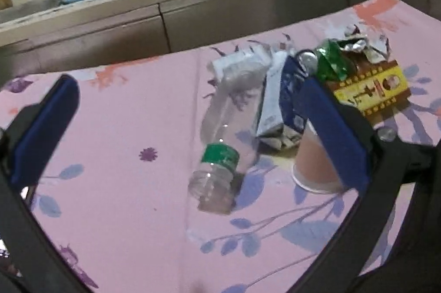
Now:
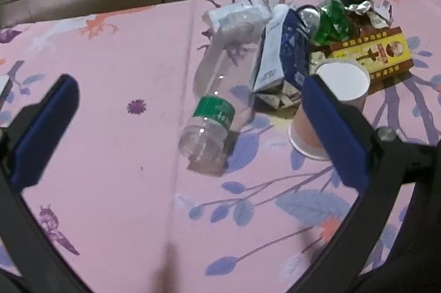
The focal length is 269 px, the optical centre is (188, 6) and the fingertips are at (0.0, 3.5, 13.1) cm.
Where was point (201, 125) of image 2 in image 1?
[208, 170]
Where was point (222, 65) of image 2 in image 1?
[226, 112]
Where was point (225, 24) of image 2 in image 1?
[229, 73]
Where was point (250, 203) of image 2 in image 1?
[257, 235]
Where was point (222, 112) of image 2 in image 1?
[227, 157]
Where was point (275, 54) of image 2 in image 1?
[274, 101]
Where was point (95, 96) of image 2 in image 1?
[109, 144]
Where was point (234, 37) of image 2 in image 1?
[237, 84]
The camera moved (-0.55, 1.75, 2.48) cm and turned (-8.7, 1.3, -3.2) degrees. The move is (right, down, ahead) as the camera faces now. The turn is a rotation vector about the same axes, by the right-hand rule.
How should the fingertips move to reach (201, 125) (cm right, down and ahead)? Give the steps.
In image 1: (208, 170)
Lens distortion: too large to triangulate
Depth by eye ≈ 21.9 cm
Right of the camera ≈ 1.1 cm
Down from the camera ≈ 10.4 cm
From the fingertips = (right, down, depth) - fingertips = (1.1, 10.4, 21.9) - (0.0, 3.5, 13.1) = (1.1, 6.9, 8.8) cm
Would closing now pinch that exact spot? no
